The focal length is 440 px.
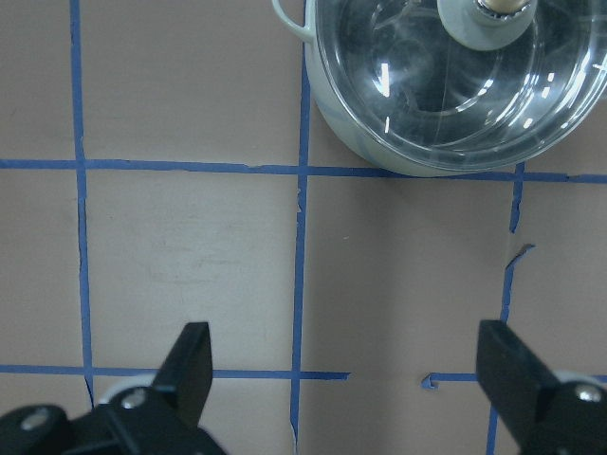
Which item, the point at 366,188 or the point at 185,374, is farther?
the point at 366,188

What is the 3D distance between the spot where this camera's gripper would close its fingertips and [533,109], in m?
0.319

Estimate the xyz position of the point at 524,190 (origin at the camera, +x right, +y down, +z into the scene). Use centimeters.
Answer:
(23.5, -4.0, 49.1)

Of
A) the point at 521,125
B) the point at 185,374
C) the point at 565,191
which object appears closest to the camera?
the point at 185,374

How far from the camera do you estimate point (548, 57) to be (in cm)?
38.3

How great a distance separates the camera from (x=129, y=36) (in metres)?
0.456

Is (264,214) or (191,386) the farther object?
(264,214)

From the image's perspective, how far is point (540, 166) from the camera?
48.7cm

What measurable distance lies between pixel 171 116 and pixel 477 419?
495 mm

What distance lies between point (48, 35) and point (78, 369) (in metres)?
0.364

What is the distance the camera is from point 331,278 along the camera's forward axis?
499mm

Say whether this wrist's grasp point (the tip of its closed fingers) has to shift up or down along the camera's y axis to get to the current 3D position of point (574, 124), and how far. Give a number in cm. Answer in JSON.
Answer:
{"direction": "up", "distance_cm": 11.9}

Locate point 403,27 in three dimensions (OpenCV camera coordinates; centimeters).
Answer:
(8.6, -18.4, 41.1)

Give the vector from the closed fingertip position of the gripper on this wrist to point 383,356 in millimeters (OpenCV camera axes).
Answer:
(72, 113, 355)

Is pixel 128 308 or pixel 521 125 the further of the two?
pixel 128 308

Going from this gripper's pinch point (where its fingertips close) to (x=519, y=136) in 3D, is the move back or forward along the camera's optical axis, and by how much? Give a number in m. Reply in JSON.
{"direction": "forward", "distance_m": 0.205}

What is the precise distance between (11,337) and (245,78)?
39.2cm

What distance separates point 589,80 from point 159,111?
400mm

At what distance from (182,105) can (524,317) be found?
17.67 inches

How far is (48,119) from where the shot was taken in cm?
46.6

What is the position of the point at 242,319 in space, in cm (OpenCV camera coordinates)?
(-7.8, 10.7, 50.4)

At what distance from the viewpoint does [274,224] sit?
1.604 ft

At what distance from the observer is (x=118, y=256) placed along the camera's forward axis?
48.9 centimetres

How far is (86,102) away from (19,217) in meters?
0.146

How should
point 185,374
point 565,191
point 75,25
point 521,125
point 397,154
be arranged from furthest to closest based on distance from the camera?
point 565,191 → point 75,25 → point 521,125 → point 397,154 → point 185,374

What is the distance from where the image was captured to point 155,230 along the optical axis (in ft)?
1.595

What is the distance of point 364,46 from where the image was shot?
1.355 ft
